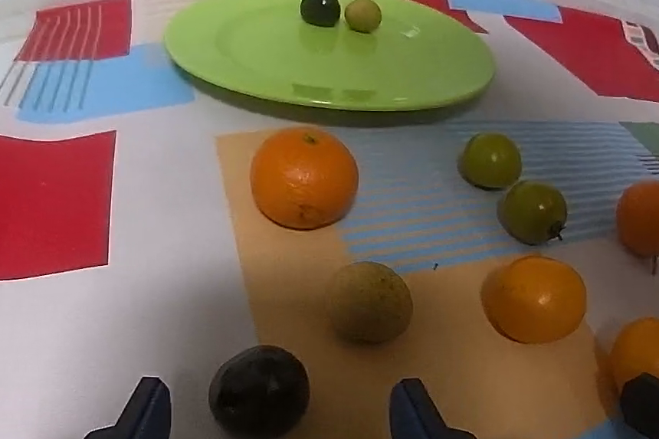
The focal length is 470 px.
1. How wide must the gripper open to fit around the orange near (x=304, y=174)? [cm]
4.0 centimetres
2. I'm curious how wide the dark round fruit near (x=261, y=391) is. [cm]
2.7 centimetres
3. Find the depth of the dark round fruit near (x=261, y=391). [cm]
11.8 centimetres
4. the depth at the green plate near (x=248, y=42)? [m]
0.292 metres
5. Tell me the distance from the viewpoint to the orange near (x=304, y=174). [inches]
6.5 inches
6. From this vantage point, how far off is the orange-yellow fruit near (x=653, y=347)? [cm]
12.0 centimetres
